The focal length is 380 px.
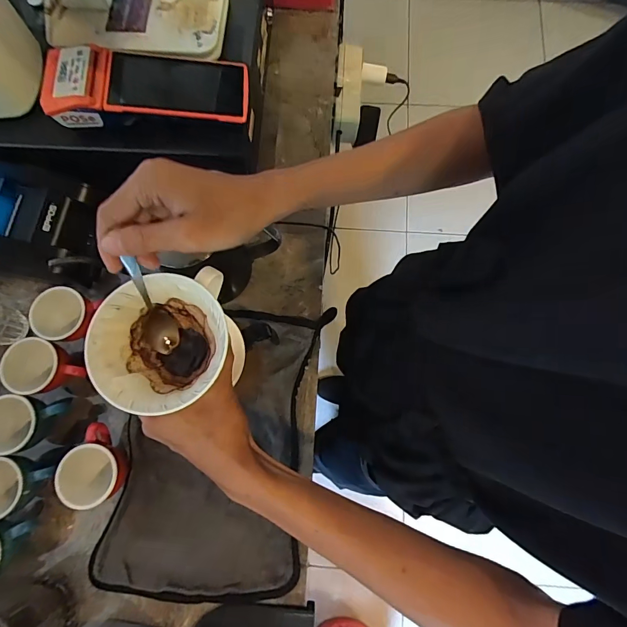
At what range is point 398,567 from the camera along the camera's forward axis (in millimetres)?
282

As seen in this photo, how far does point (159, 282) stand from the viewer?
0.318m

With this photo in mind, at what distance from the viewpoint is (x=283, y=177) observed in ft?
0.951

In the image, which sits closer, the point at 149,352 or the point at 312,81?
the point at 149,352

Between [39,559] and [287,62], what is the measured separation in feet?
2.450

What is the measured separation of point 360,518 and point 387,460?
0.141 m

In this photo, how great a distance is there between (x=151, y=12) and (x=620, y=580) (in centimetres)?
67.4

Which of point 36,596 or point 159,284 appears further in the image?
point 36,596

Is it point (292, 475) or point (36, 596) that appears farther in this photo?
point (36, 596)

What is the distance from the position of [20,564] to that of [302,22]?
83.6 cm

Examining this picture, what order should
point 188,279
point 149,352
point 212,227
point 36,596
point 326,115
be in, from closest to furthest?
point 212,227 → point 188,279 → point 149,352 → point 36,596 → point 326,115

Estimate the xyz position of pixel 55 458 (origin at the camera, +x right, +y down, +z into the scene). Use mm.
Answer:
(-323, 181, 471)

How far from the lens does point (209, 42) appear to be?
1.493 feet

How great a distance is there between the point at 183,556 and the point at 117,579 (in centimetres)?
7.4

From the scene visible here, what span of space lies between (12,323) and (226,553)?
385mm

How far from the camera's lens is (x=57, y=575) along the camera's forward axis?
421 mm

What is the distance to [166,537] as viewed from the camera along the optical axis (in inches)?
17.17

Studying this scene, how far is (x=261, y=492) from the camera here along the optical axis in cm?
30.3

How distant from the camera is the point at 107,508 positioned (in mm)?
446

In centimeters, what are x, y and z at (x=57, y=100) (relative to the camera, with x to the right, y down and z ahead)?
(-27.0, -22.5, 39.8)

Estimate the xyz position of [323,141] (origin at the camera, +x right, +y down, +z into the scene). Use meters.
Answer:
(0.016, -0.259, 0.568)

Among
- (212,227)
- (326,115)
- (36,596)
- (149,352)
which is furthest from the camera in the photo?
(326,115)

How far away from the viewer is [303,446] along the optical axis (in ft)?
1.505
